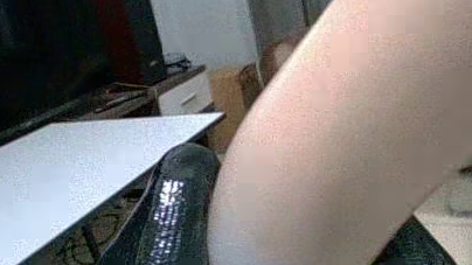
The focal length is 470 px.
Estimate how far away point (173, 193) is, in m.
0.070
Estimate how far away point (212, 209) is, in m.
0.067
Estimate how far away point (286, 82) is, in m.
0.060
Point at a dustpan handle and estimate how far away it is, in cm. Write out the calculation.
Location: (370, 138)
Edge pixels: (299, 44), (462, 165)
Size in pixels = sqrt((462 - 299)^2 + (165 - 44)^2) = 203 px
True size ≈ 2.5 cm
Distance from the camera = focal length * true size / size in pixels = 470 * 2.5 / 203 = 5.8 cm
